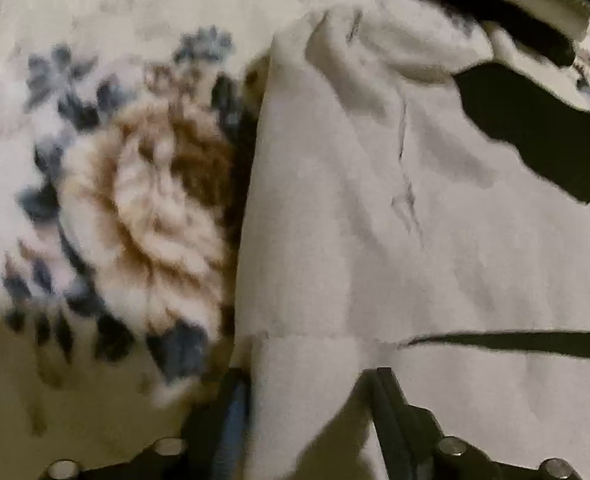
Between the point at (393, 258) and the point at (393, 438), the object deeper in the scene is the point at (393, 258).
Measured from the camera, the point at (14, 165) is 129 mm away.
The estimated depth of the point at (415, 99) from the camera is 173 mm.
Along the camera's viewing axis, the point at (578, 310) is 154 mm out.
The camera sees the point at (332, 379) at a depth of 102 mm.
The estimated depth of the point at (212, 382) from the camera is 122 mm.
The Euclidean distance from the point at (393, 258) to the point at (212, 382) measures 77 mm.
